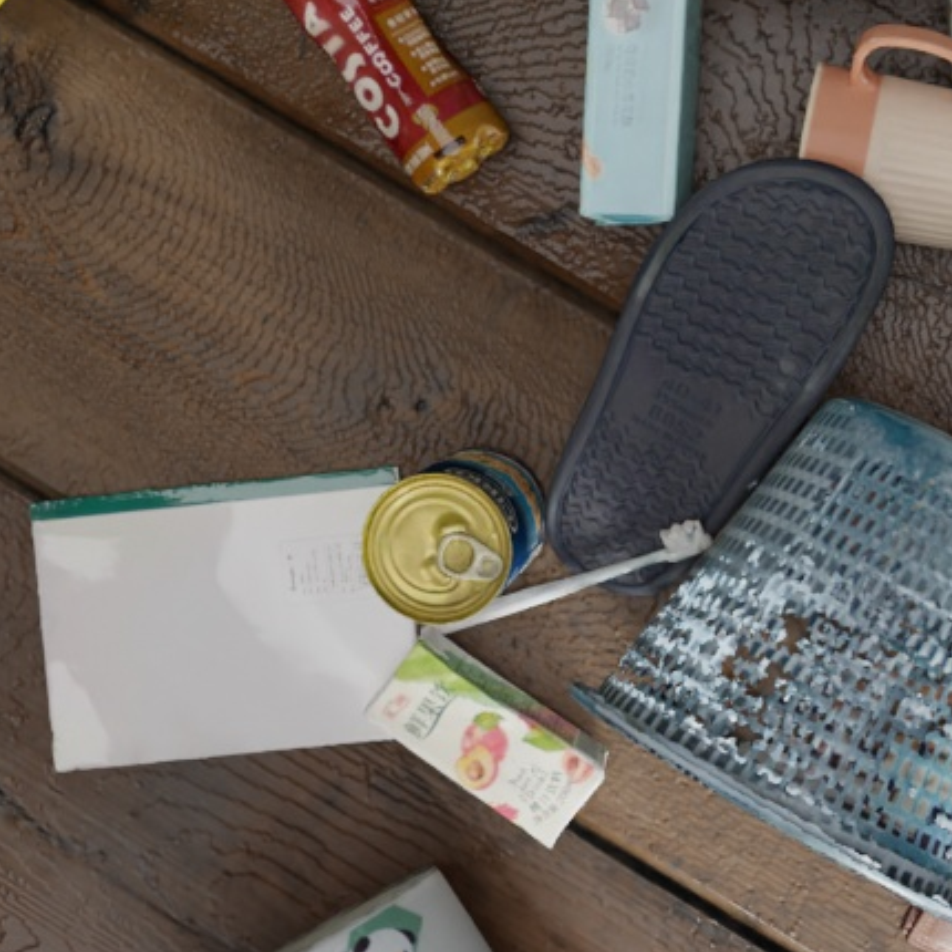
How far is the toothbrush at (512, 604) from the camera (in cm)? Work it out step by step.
Opposite edges: (440, 634), (704, 529)
Physical size across the view ≈ 14.9 cm
Apparent size = √((704 − 440)² + (634 − 529)²) = 284 px
Focal length ≈ 2030 px
Distance = focal length × physical size ÷ apparent size = 2030 × 14.9 ÷ 284 = 106.5 cm
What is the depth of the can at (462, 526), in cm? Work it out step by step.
Opposite edges: (361, 537), (541, 537)
Physical size across the view ≈ 9.2 cm
Apparent size = 541 − 361 = 180 px
Distance = focal length × physical size ÷ apparent size = 2030 × 9.2 ÷ 180 = 103.8 cm
